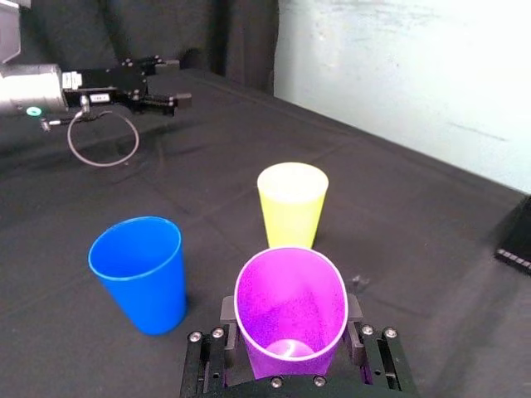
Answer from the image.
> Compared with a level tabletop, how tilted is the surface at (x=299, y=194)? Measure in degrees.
roughly 7°
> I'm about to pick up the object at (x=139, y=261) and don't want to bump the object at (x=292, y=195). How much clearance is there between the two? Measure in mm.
roughly 76 mm
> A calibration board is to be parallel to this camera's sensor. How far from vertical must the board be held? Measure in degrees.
roughly 37°
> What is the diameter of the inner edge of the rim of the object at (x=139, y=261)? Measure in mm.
roughly 60 mm
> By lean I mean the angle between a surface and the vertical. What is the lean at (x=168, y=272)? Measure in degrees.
roughly 7°
